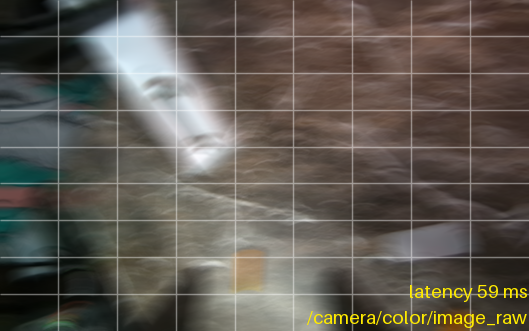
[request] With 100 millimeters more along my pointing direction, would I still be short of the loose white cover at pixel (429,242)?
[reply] no
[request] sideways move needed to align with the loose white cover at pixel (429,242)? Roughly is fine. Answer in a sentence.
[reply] With respect to the gripper tips, the lateral displacement of the loose white cover at pixel (429,242) is 156 millimeters to the right.
